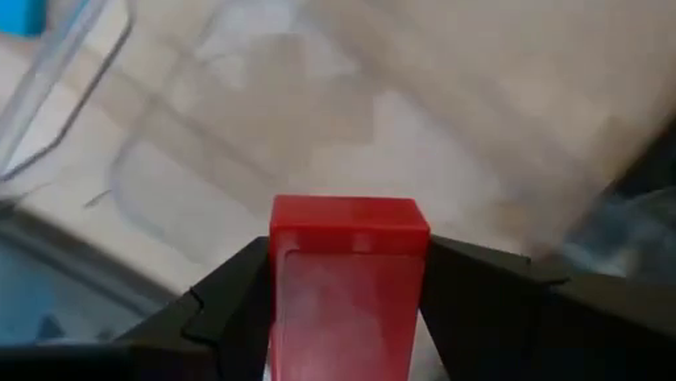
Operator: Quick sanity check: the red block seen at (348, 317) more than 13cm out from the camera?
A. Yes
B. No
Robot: B.
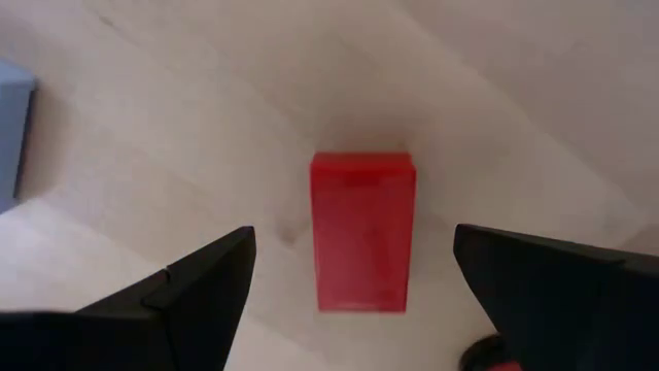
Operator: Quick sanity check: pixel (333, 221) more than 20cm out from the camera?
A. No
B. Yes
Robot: A.
